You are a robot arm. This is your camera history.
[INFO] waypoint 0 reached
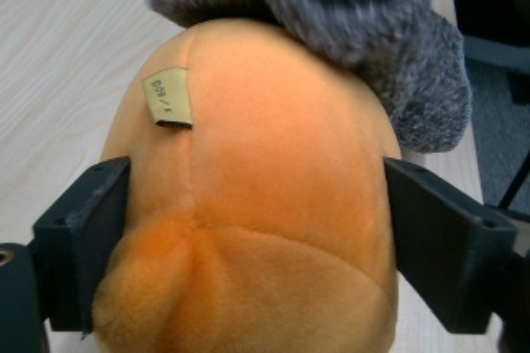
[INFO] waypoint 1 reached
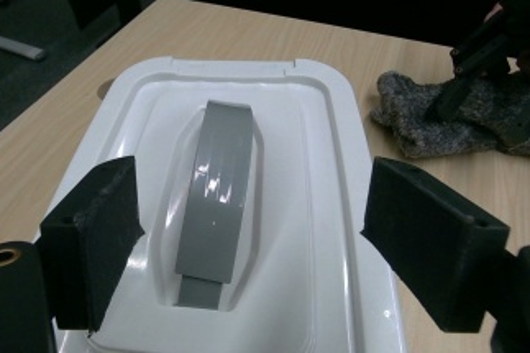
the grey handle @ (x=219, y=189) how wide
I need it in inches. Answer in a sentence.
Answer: The grey handle @ (x=219, y=189) has a width of 1.0 in.
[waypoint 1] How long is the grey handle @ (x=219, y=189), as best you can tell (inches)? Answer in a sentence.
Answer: In real life, the grey handle @ (x=219, y=189) is about 3.8 in long.
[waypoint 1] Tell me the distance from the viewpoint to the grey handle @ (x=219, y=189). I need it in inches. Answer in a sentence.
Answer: Relative to the camera, the grey handle @ (x=219, y=189) sits at a depth of 6.0 in.
